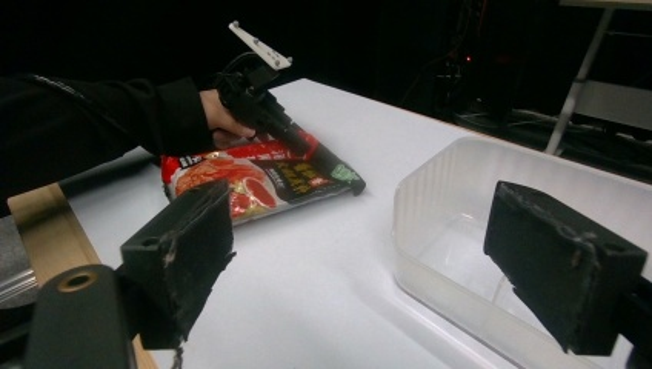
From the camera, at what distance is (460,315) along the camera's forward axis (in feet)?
0.798

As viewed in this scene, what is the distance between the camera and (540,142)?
1809 millimetres

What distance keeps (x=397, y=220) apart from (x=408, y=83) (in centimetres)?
159.8

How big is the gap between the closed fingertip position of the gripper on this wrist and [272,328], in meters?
0.191

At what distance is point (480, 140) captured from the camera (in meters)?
0.312

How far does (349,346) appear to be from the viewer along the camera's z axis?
0.813 ft

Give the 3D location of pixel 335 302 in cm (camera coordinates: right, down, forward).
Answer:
(0.9, 9.9, 27.9)

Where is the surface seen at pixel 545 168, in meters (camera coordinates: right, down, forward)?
(0.191, -0.014, 0.289)

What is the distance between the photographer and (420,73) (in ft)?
5.418

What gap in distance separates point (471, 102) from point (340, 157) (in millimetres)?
2009

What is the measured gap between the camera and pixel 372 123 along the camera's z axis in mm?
562

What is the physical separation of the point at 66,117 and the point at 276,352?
0.316 m

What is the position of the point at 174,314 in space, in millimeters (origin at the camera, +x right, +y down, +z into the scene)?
(-30, 26, 67)

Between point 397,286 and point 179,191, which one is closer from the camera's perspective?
point 397,286

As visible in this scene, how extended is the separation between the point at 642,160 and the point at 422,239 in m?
1.952

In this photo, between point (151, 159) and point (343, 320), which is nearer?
point (343, 320)

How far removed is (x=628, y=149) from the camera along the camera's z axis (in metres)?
1.696

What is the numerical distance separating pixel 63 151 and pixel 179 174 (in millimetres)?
115

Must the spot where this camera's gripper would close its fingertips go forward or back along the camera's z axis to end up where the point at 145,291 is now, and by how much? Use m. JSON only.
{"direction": "back", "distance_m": 0.048}

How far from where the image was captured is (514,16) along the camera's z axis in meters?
1.820

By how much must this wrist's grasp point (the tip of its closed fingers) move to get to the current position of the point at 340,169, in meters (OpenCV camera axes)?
(0.009, -0.023, 0.286)

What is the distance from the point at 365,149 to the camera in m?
0.492

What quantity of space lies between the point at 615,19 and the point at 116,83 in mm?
1772

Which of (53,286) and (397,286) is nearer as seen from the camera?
(53,286)

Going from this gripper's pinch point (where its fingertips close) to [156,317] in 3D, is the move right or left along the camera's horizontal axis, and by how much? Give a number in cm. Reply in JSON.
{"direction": "left", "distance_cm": 4.3}

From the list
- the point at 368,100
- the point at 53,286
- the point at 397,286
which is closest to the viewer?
the point at 53,286

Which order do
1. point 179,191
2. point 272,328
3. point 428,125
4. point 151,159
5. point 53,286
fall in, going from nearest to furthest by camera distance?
point 53,286, point 272,328, point 179,191, point 151,159, point 428,125
